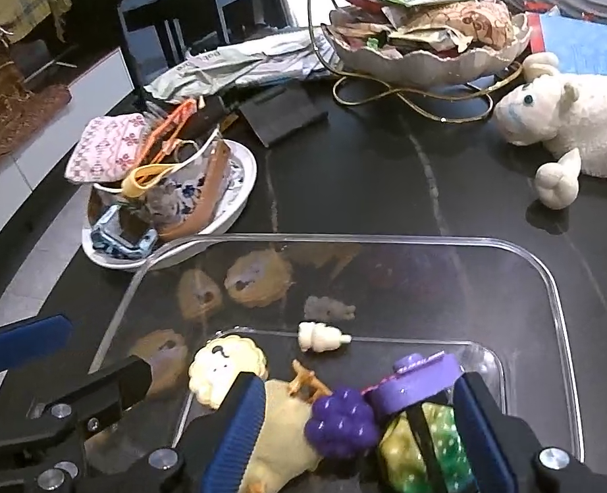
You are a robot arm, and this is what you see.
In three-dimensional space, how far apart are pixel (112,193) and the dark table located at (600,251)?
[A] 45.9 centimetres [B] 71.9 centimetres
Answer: [A]
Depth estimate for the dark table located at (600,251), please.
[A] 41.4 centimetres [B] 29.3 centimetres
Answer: [B]
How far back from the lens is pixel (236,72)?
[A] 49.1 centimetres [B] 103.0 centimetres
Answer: [A]
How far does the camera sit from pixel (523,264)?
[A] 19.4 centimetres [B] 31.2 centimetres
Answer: [A]
